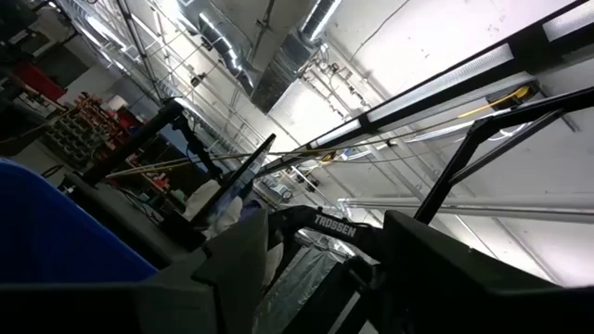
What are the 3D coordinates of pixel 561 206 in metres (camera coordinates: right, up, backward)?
(2.289, -0.319, -2.590)

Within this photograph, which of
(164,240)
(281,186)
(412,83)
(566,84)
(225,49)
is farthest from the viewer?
(281,186)

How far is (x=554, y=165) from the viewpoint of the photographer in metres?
2.395

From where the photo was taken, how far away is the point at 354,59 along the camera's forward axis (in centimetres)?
296.4

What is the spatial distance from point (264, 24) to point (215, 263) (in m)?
3.728

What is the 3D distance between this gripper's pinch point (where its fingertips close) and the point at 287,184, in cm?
583.7

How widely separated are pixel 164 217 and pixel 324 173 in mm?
4483

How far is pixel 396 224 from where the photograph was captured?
0.092m

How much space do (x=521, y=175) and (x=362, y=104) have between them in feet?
5.301

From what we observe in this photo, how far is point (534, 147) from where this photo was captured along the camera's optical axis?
240.9cm

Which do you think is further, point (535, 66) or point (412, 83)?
point (412, 83)

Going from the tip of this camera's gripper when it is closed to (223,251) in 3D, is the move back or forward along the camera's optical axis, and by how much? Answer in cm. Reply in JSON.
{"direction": "back", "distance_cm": 3.8}

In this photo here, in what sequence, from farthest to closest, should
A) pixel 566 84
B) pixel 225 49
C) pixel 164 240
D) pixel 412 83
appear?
pixel 225 49 > pixel 412 83 > pixel 566 84 > pixel 164 240

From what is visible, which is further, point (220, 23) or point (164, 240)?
point (220, 23)

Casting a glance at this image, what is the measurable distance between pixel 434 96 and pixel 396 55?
3.696ft

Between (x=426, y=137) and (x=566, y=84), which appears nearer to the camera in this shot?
(x=566, y=84)

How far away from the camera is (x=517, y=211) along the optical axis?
9.098 feet

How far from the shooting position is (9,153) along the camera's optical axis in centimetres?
386.9

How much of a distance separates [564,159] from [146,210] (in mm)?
2895

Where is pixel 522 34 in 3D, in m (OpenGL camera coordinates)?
(0.834, 0.505, -1.108)

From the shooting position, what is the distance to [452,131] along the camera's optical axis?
268.3 cm

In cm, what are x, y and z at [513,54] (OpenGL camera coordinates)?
(82.7, 44.7, -114.7)

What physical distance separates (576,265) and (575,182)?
50.21 inches

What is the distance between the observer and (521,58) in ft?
3.710

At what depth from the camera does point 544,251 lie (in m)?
3.214

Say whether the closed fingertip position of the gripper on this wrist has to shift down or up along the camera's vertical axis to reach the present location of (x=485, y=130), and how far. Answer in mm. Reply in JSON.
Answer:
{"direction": "up", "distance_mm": 131}

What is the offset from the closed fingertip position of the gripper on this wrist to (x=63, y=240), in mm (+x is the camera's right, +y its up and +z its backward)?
(-379, -92, -354)
